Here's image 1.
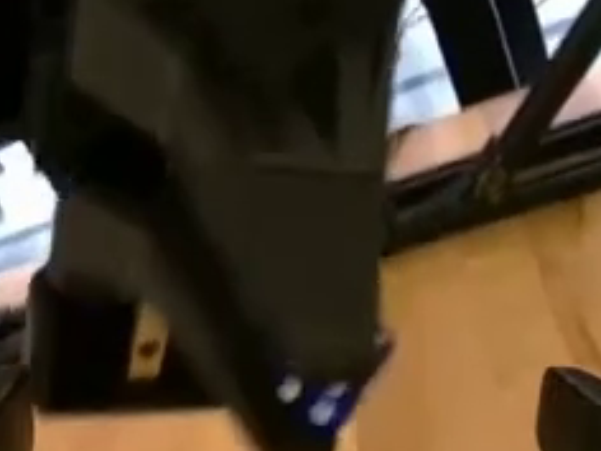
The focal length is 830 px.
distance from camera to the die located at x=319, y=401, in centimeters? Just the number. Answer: 14.0
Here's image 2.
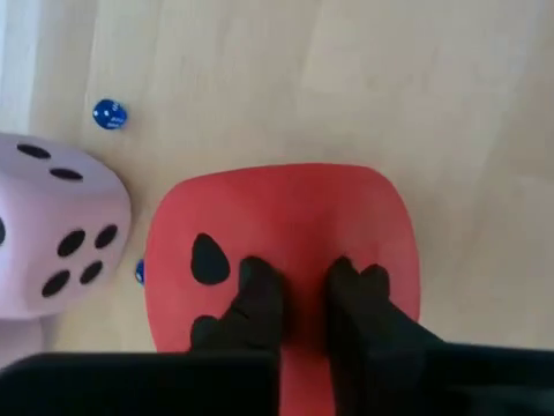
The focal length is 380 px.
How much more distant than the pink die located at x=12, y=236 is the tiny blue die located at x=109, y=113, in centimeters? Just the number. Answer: 5.8
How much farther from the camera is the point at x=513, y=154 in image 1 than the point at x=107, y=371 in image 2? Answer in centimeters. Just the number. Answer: 65.6
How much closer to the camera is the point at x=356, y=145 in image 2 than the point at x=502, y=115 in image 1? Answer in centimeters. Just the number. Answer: 60.3
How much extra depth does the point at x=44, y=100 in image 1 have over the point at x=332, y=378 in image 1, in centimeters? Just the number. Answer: 3.8
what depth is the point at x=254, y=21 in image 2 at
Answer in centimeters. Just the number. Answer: 20.4
